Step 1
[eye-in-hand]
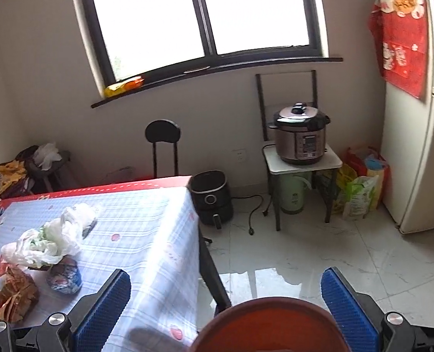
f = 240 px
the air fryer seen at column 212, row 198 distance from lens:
1.416 m.
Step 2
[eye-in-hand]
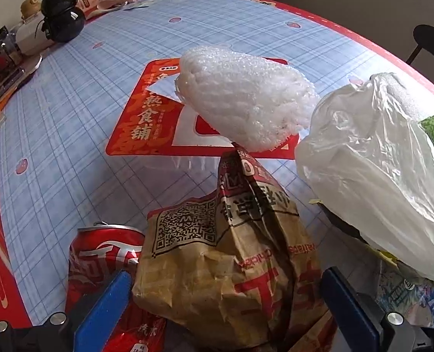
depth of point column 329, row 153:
0.100 m.
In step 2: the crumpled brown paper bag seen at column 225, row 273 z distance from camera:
0.094 m.
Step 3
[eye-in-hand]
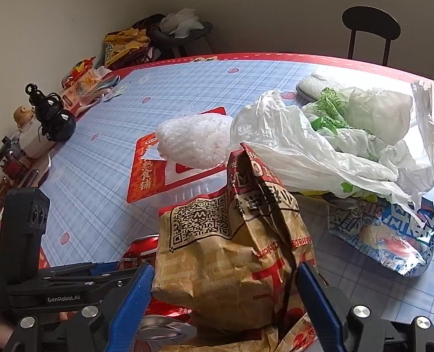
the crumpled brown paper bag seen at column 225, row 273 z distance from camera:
0.114 m.
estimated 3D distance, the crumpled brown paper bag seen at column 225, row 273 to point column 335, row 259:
0.136 m.
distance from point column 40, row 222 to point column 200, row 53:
1.420 m.
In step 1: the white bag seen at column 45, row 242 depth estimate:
0.418 m.
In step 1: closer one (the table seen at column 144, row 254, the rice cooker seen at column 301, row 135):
The table.
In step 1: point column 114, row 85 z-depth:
1.362 m.
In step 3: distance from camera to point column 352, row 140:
0.171 m.
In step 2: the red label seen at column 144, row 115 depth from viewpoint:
0.181 m.
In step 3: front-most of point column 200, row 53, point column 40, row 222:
Point column 40, row 222.
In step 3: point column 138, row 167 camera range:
0.307 m.
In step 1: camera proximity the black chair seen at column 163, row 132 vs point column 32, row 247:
Point column 32, row 247.
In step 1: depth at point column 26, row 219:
0.714 m.
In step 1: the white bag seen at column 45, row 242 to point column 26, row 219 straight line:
0.481 m.
